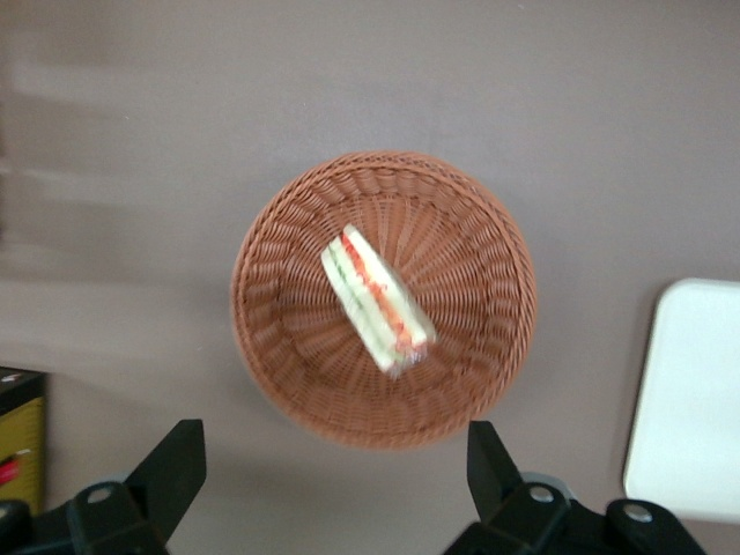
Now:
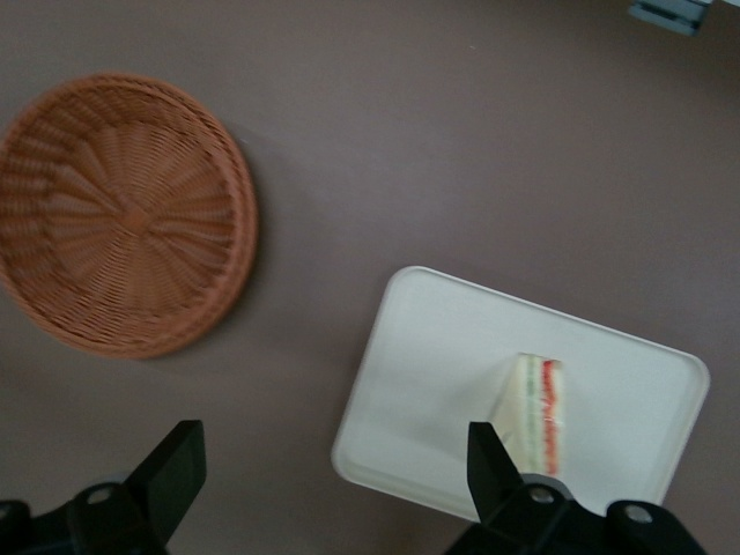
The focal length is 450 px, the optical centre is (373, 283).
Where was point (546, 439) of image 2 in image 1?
out of view
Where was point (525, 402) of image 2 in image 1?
out of view
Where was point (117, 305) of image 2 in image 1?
[375, 389]
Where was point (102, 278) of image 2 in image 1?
[354, 365]
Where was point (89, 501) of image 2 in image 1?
on the gripper
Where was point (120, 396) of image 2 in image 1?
[390, 475]
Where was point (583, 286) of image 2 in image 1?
out of view
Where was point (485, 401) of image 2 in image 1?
out of view
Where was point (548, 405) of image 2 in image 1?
out of view
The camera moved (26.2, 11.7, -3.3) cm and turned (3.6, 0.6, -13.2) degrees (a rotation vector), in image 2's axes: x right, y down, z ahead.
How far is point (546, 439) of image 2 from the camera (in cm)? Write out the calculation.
Match in image 1: out of view, so can't triangulate
Estimated depth ~ 51.5 cm
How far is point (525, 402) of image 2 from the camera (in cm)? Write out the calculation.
Match in image 1: out of view, so can't triangulate
Estimated depth ~ 51.6 cm
